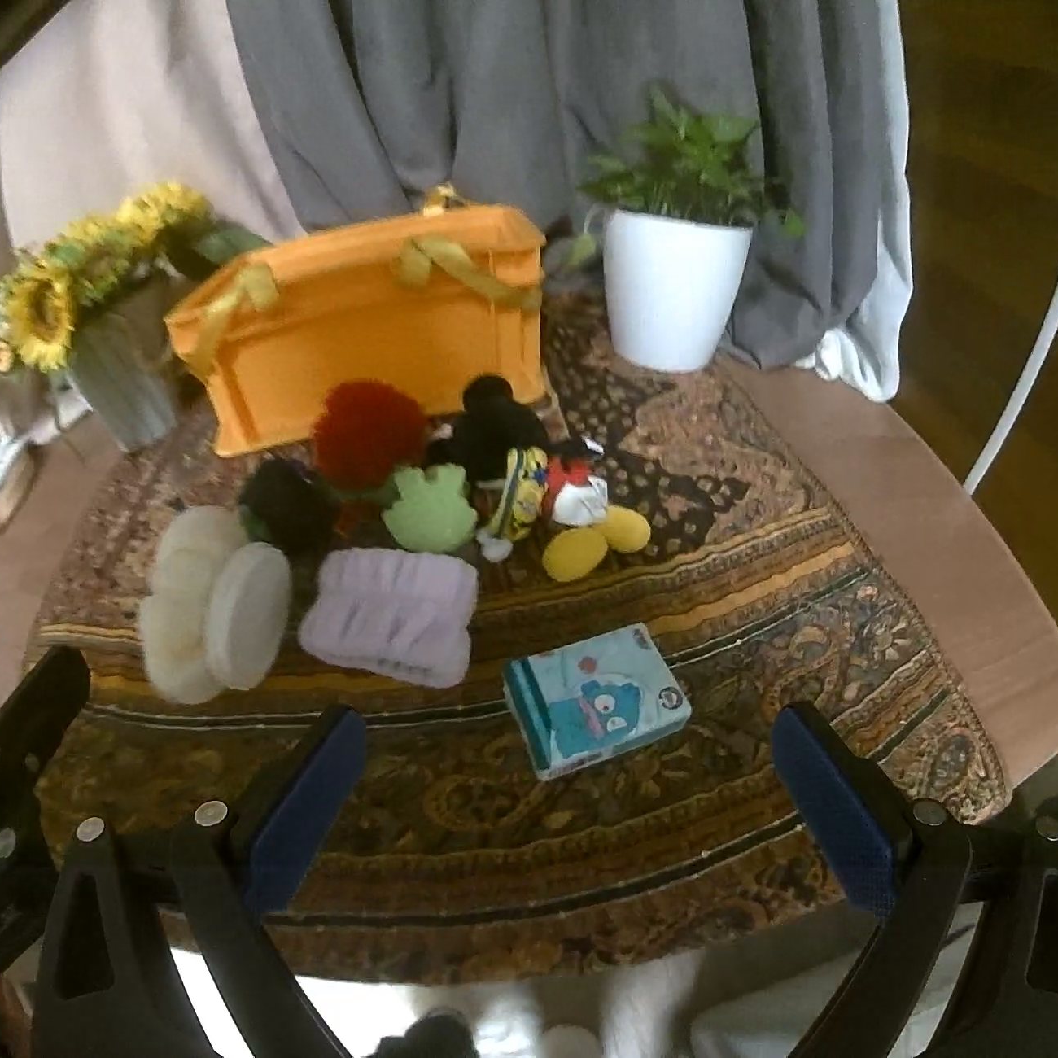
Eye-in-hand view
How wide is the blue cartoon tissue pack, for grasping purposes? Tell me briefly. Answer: Something like 7.2 centimeters.
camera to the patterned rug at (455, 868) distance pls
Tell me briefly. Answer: 18.5 centimeters or so.
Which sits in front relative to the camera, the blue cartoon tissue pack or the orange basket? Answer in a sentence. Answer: I'd say the blue cartoon tissue pack.
